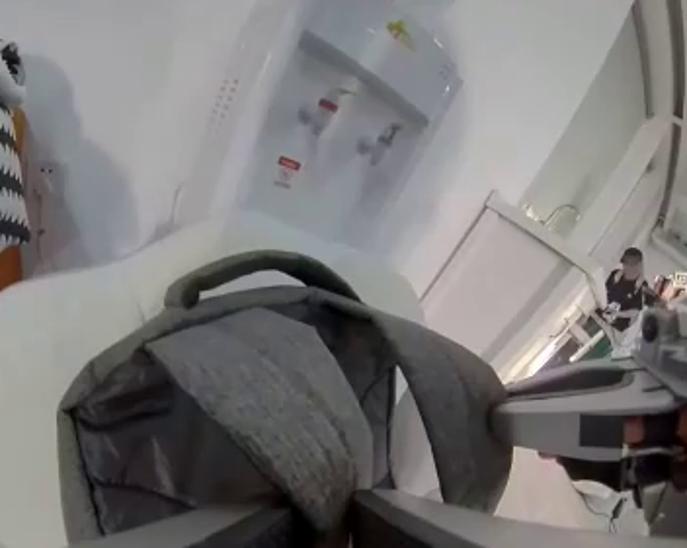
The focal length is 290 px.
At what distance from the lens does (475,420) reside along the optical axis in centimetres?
14.9

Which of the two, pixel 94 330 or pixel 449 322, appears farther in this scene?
pixel 449 322

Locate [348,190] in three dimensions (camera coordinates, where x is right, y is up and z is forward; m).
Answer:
(0.008, 0.133, 0.473)

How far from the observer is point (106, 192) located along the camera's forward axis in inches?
19.92

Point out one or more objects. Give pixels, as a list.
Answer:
- water dispenser [348, 86]

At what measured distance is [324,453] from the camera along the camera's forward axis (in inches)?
3.42

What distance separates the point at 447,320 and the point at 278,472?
3.915ft

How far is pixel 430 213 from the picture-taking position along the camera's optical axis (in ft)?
3.330

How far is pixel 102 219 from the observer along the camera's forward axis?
0.525m

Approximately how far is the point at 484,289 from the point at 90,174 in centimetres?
123.8

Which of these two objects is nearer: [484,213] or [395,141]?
[395,141]

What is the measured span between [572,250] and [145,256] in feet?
3.725

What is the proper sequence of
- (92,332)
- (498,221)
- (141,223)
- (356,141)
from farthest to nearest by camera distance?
(498,221) > (141,223) > (356,141) > (92,332)

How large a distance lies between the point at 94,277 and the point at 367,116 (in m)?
0.388

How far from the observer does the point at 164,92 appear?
0.484m

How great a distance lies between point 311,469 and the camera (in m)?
0.082

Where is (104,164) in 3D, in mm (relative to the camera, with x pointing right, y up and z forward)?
(-461, 244, 482)

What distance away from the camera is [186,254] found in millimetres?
270
